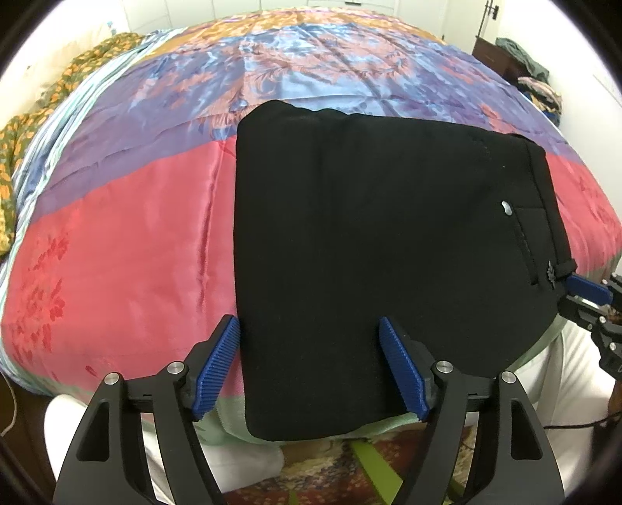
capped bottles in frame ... No.
